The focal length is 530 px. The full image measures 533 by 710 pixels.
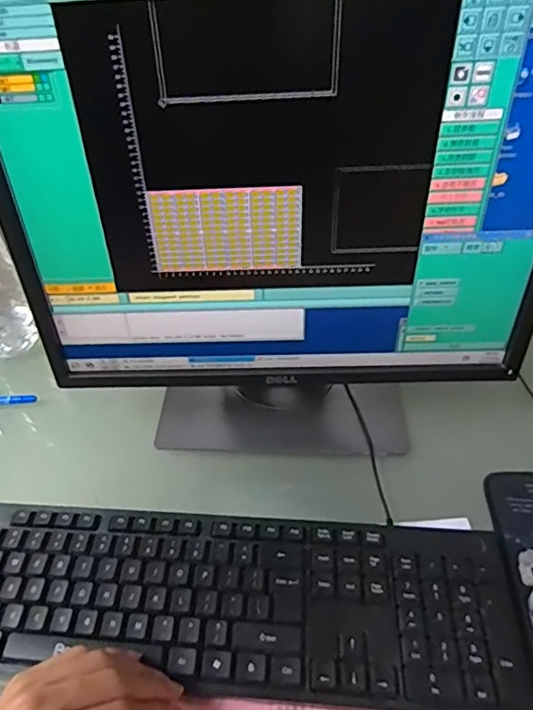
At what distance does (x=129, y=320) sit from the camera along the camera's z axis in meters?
0.431

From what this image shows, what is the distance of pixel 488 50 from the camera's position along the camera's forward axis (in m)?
0.312

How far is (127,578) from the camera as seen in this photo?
0.405 metres

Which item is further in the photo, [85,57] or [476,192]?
[476,192]

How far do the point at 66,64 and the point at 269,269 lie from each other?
18.9 centimetres

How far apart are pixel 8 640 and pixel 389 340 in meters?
0.366

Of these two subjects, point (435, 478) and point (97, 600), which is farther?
point (435, 478)

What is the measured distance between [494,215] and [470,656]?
30.0 centimetres

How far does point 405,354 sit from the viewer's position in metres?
0.455

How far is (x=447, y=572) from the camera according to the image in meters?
0.403

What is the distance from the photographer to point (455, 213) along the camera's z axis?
37.6 cm

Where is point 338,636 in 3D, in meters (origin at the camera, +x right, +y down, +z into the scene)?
(0.049, 0.195, 0.376)

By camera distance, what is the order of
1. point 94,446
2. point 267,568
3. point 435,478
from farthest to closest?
point 94,446 → point 435,478 → point 267,568

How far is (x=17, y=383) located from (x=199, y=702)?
0.427m

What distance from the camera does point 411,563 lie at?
0.409 m

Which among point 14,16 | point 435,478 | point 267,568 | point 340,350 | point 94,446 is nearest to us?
point 14,16

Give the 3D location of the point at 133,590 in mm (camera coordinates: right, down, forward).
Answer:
(-100, 176, 399)

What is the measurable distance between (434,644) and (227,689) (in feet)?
0.469

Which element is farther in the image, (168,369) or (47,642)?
(168,369)

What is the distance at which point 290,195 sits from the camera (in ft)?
1.201

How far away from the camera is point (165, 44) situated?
0.310 meters

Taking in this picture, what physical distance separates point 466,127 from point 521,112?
32 mm

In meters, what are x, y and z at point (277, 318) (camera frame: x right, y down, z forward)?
(0.009, -0.030, 0.433)
